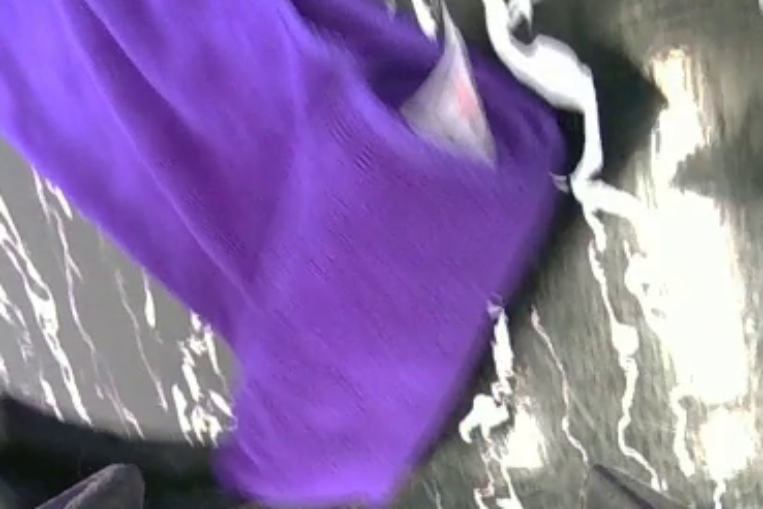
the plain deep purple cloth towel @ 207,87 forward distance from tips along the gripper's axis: 17 centimeters
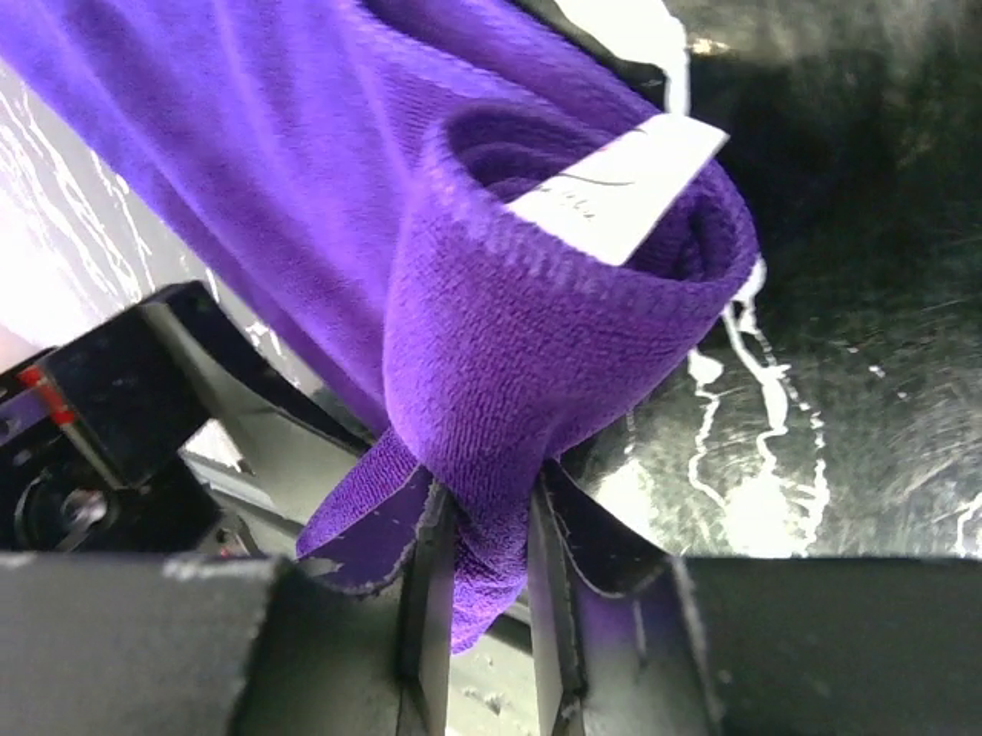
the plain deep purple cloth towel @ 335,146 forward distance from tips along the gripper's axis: 7 centimeters
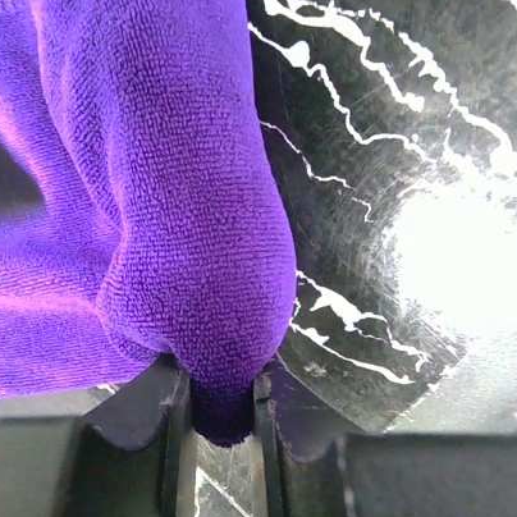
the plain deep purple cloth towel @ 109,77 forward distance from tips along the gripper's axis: 3 centimeters
